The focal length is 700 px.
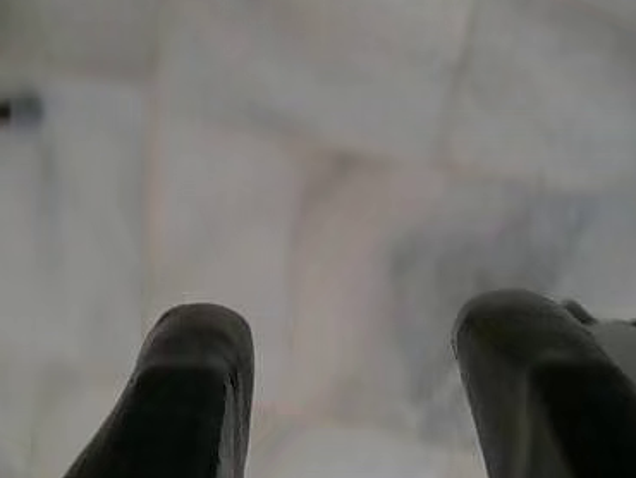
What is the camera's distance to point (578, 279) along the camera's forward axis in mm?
622

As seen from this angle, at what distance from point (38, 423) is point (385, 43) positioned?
543 millimetres

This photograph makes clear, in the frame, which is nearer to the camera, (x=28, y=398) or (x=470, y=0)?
(x=470, y=0)

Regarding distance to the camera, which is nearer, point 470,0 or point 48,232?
point 470,0

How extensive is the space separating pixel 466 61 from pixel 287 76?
159 mm

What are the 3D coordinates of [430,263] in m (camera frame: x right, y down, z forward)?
(0.103, 0.024, 0.640)

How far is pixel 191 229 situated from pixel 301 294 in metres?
0.12

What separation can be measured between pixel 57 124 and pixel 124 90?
0.08m

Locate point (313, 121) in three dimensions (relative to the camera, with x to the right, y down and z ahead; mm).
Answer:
(-4, -106, 644)

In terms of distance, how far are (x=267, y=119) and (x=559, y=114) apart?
258mm

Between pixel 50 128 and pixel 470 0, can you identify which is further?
pixel 50 128

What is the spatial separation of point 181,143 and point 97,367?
0.25 metres

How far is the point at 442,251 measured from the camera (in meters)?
0.64

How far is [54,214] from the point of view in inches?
27.89

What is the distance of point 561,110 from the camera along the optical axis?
2.007 feet

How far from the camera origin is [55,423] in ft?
2.44

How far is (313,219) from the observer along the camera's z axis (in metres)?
0.65

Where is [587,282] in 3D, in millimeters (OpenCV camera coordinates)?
(240, 40, 621)

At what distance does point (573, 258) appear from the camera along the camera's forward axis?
62.1cm

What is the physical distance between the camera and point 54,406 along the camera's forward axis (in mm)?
743

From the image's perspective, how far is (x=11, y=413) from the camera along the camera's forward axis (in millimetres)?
768
